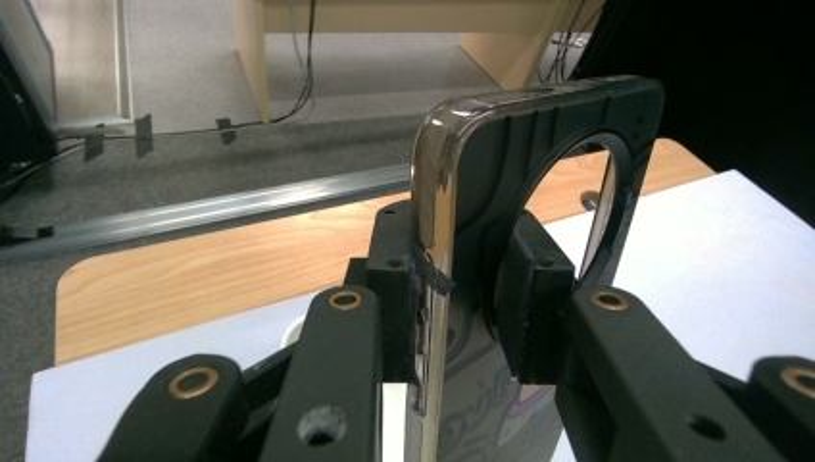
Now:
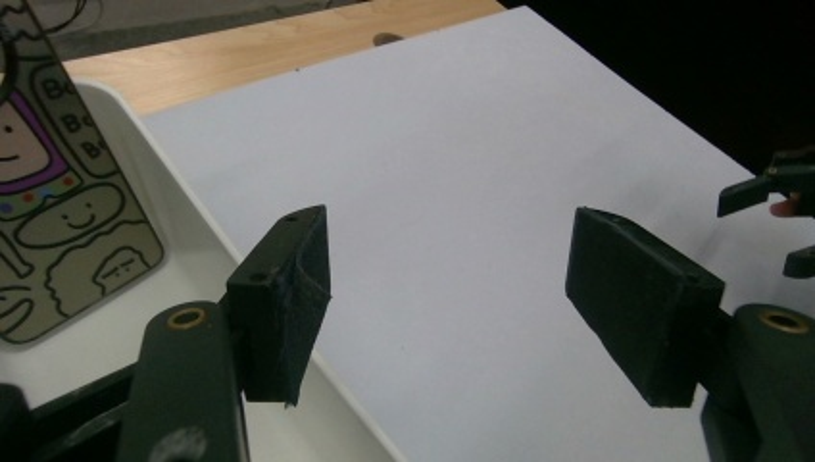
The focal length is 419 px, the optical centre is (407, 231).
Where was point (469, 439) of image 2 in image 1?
out of view
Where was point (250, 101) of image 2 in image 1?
hidden
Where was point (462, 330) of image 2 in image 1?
out of view
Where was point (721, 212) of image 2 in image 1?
out of view
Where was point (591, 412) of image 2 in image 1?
out of view
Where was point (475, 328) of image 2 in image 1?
out of view
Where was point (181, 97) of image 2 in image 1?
hidden
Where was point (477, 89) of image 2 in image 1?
[691, 265]
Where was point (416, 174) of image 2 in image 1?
hidden
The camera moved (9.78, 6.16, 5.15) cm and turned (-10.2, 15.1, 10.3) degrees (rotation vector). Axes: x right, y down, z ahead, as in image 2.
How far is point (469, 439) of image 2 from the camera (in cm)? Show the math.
Match in image 1: out of view, so can't triangulate
Depth by eye ~ 24.6 cm
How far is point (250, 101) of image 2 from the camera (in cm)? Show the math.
Match in image 1: hidden, so can't triangulate
Depth by eye ~ 35.0 cm
